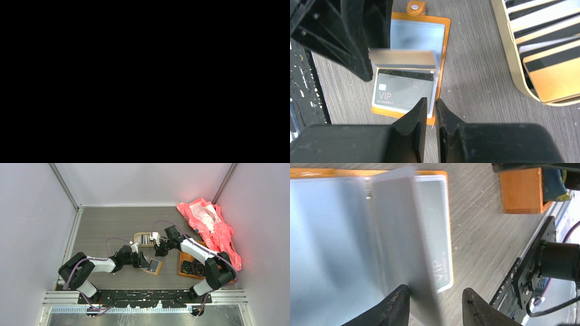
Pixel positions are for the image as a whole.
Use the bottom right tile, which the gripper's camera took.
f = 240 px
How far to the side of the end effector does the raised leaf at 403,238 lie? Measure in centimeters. Best guess: 1.6 cm to the left.
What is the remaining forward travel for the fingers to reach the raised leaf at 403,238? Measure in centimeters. I'd say 1.2 cm.
